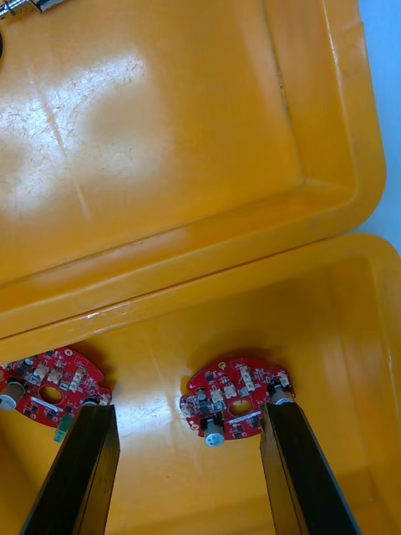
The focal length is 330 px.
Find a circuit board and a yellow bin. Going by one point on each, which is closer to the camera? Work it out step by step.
Circuit board: pixel (223, 389), depth ≈ 25.7 cm
Yellow bin: pixel (150, 194), depth ≈ 23.0 cm
Depths: 23.0 < 25.7
Answer: yellow bin
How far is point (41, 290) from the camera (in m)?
0.202
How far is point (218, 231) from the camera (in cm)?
19.6
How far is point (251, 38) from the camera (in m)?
0.204
